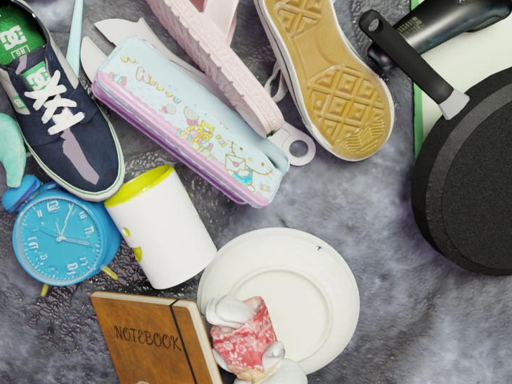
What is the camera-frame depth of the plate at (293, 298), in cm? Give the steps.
Edges: (216, 253), (353, 334)
Actual size parallel to the image plane ≈ 17.6 cm
Size in pixels = √((353 − 216)² + (334 − 253)²) = 159 px
Focal length ≈ 660 px
Distance from the camera = focal length × actual size / size in pixels = 660 × 17.6 / 159 = 73.1 cm
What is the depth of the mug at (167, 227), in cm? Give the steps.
Edges: (133, 178), (191, 278)
Actual size parallel to the image plane ≈ 12.3 cm
Size in pixels = √((191 − 133)² + (278 − 178)²) = 116 px
Distance from the camera = focal length × actual size / size in pixels = 660 × 12.3 / 116 = 70.0 cm
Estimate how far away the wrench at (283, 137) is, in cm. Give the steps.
Edges: (81, 43), (314, 142)
Actual size parallel to the image plane ≈ 27.0 cm
Size in pixels = √((314 − 81)² + (142 − 43)²) = 253 px
Distance from the camera = focal length × actual size / size in pixels = 660 × 27.0 / 253 = 70.4 cm
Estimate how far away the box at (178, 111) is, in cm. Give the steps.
Edges: (105, 57), (277, 189)
Actual size parallel to the image plane ≈ 22.0 cm
Size in pixels = √((277 − 105)² + (189 − 57)²) = 217 px
Distance from the camera = focal length × actual size / size in pixels = 660 × 22.0 / 217 = 66.9 cm
